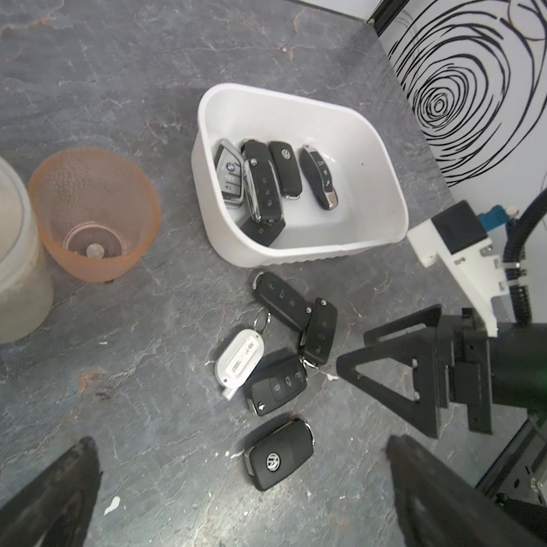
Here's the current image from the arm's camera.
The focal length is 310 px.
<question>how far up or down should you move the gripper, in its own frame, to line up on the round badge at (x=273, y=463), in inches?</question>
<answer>6.1 inches down</answer>
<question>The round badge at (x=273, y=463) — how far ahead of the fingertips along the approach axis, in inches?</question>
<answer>about 3.9 inches</answer>
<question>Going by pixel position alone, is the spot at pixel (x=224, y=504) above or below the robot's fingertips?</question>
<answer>below</answer>
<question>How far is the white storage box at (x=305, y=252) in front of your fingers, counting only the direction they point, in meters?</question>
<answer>about 0.187 meters</answer>
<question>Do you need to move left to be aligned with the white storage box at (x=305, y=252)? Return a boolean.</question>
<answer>false</answer>
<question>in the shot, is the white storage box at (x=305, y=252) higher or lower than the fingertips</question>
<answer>higher</answer>
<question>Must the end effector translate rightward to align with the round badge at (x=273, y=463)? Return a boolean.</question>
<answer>true</answer>
